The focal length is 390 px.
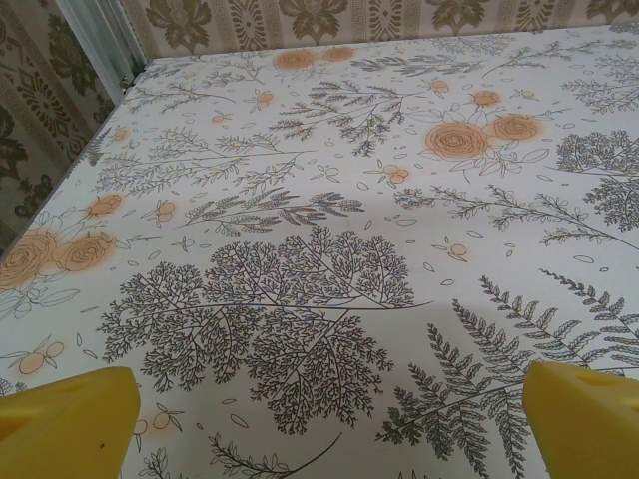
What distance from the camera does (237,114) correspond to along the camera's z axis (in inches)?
12.16

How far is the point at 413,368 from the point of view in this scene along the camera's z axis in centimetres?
16.4

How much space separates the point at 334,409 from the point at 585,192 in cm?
18.2

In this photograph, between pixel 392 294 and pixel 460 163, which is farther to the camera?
pixel 460 163

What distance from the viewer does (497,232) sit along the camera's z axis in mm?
206

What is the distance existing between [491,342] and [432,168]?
117 millimetres

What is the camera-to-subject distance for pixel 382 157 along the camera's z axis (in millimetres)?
255

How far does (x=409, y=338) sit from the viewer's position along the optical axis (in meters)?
0.173

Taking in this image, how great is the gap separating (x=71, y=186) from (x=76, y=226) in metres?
0.045

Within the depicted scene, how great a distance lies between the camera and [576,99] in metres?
0.273

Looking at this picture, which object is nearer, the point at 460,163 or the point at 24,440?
the point at 24,440

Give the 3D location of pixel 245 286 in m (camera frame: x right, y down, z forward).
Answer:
(-0.040, 0.024, 0.201)

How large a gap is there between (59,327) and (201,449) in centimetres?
10.4

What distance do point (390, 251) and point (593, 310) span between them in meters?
0.095

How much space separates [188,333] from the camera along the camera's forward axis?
0.613 feet

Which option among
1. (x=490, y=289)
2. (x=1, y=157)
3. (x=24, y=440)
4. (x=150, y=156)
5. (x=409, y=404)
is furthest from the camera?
(x=1, y=157)

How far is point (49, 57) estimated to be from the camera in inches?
14.00

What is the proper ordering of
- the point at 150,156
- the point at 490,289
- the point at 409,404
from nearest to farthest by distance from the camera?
the point at 409,404 → the point at 490,289 → the point at 150,156

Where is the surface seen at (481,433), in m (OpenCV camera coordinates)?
(0.060, 0.073, 0.145)

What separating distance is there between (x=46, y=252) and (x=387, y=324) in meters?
0.206

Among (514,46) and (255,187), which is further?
(514,46)

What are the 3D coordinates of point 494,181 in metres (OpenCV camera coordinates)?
(0.102, -0.035, 0.229)

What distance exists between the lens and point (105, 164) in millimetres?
285
